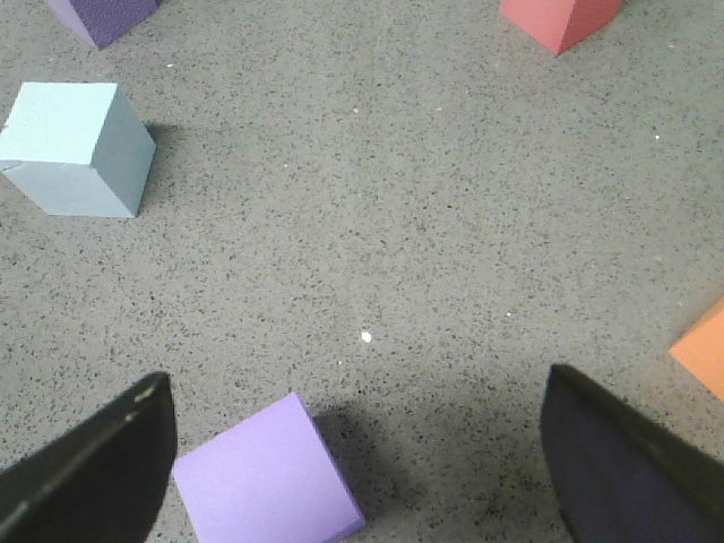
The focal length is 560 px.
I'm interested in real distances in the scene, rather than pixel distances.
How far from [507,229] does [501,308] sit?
5.3 cm

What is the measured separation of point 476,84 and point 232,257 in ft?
0.697

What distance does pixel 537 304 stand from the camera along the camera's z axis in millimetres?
324

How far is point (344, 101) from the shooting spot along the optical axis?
15.80 inches

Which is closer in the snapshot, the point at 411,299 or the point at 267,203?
the point at 411,299

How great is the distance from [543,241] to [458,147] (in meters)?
0.086

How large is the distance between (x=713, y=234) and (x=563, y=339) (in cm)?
11.8

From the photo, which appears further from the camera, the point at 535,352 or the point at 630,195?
the point at 630,195

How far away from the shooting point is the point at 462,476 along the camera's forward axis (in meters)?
0.285

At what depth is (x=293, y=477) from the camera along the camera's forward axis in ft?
0.765

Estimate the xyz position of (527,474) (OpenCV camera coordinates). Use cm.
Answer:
(8.6, 10.9, 28.4)

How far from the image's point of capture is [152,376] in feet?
0.362

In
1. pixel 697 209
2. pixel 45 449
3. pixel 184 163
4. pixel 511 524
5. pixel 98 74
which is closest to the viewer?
pixel 45 449

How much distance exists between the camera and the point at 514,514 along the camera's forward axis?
0.276 m

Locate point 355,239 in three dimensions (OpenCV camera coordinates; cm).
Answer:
(-0.2, -1.2, 35.0)

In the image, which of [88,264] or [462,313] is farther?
[88,264]

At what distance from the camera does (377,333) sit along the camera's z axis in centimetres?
32.2

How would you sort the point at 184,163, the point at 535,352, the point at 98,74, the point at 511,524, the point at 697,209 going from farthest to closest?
the point at 98,74
the point at 184,163
the point at 697,209
the point at 535,352
the point at 511,524

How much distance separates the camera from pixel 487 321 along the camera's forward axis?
1.054 feet

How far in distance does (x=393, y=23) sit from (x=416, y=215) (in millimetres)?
173

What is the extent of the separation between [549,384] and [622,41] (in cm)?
38.4

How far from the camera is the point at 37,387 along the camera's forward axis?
319 mm

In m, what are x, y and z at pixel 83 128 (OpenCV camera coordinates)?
(-0.157, -0.074, 0.321)
